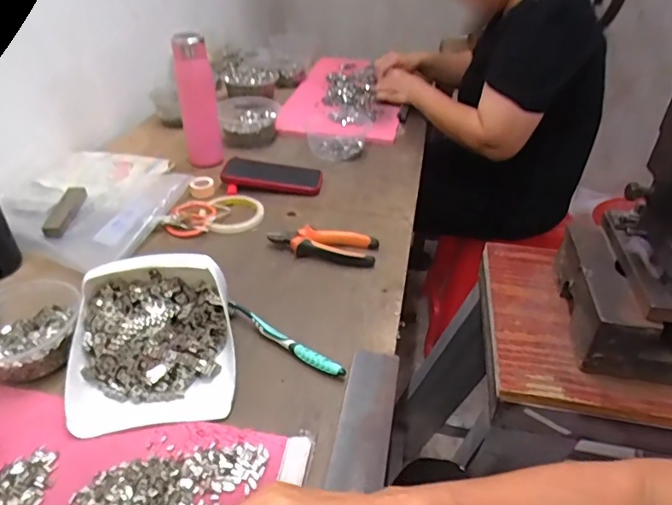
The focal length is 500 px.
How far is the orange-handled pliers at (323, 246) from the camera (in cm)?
69.5
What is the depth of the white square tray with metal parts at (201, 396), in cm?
50.4
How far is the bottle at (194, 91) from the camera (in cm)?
86.6
